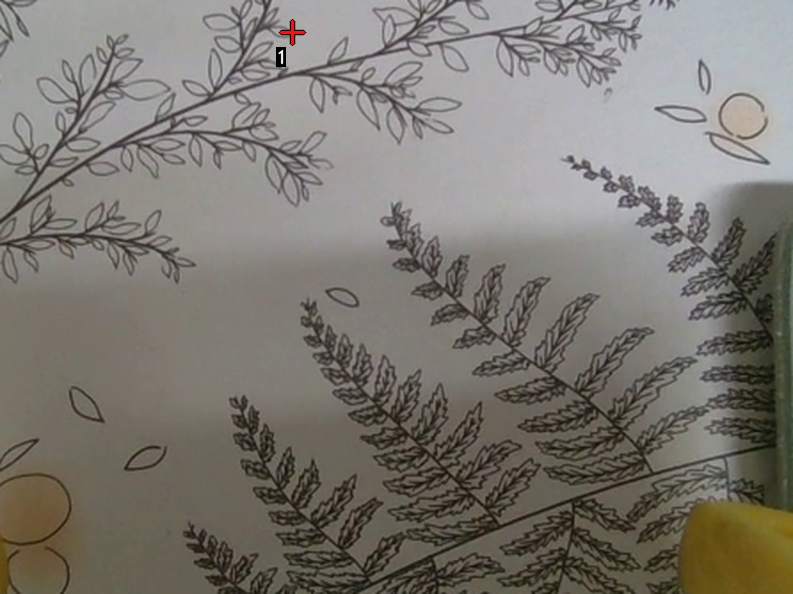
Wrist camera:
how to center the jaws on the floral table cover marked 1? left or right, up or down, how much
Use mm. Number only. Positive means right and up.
(-8, +60)
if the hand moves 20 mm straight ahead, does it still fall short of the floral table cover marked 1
yes
